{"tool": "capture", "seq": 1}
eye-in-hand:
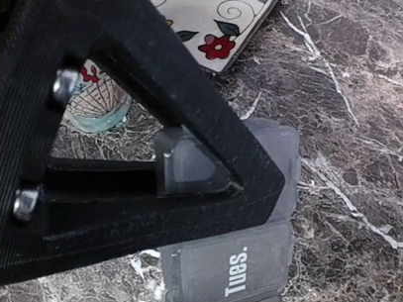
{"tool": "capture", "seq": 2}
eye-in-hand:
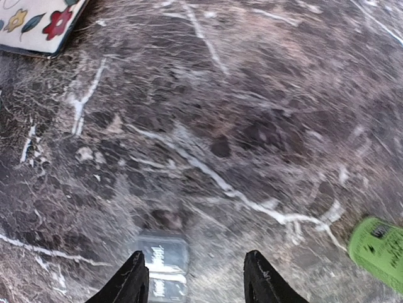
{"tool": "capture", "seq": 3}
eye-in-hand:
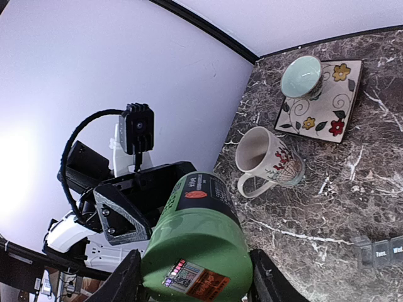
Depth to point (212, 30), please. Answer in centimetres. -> 70.7 cm
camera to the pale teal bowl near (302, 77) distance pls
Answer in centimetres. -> 46.2 cm
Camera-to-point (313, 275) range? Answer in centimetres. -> 31.1 cm
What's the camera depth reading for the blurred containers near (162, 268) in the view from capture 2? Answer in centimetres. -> 13.8 cm
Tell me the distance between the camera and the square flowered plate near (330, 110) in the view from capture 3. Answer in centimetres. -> 40.2 cm
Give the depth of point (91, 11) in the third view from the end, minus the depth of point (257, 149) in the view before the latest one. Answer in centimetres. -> -11.6 cm
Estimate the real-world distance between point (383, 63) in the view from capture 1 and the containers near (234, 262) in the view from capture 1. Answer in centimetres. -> 34.9 cm
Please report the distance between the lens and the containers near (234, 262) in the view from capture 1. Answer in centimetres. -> 9.6 cm
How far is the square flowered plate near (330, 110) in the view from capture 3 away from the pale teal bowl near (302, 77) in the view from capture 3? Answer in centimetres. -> 11.5 cm
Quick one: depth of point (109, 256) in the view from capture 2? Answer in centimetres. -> 16.2 cm
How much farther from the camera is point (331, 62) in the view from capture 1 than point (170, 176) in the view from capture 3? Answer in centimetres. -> 8.7 cm
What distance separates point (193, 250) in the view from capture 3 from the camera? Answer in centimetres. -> 7.9 cm
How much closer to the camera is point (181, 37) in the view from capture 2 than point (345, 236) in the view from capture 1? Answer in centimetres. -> 11.8 cm
